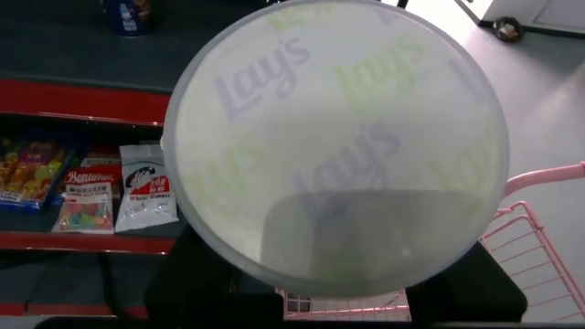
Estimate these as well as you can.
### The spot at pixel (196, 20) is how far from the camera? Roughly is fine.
20 inches

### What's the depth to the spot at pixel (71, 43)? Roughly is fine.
16 inches

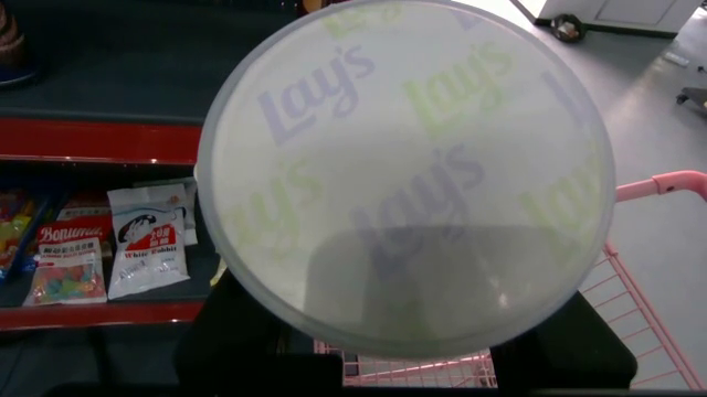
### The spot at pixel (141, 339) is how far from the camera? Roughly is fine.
39 inches

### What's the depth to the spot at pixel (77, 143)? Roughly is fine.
14 inches

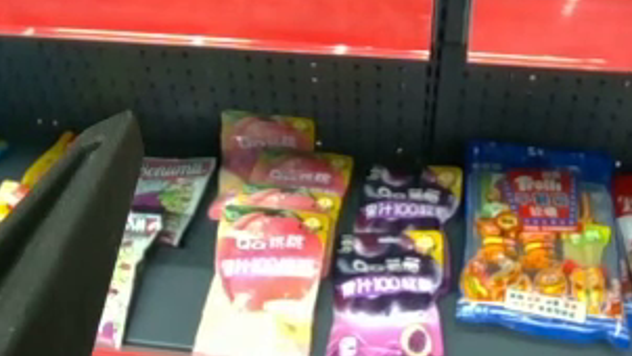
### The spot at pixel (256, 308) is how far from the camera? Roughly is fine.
26 inches

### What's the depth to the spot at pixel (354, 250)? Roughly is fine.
28 inches

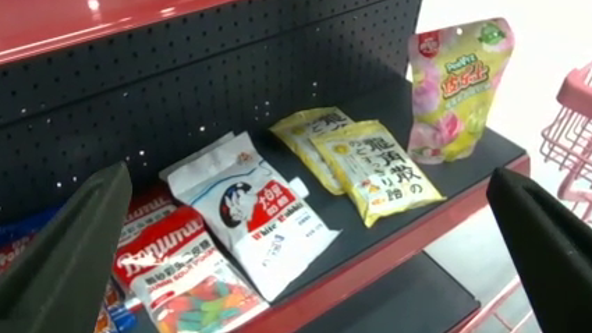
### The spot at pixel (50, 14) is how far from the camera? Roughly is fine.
8 inches

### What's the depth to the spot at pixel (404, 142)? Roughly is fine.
30 inches

